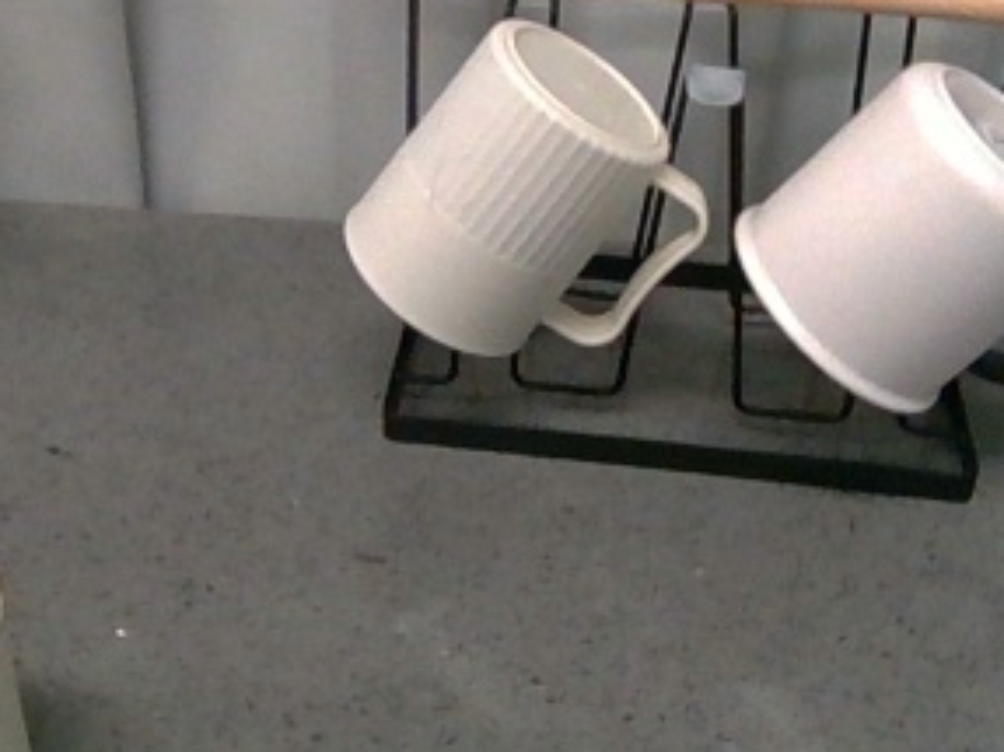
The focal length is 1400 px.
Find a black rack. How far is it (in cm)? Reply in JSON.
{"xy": [704, 386], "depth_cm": 56.6}
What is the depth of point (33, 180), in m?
0.695
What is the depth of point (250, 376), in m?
0.576
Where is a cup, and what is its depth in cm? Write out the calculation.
Pixel: (540, 145)
Edges: (432, 339), (633, 87)
Span in the image = sqrt((633 - 432)^2 + (339 - 87)^2) = 322 px
Physical span ≈ 11.4 cm
Depth = focal length * physical span / span in the image = 1400 * 11.4 / 322 = 49.6 cm
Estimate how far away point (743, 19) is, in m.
0.547
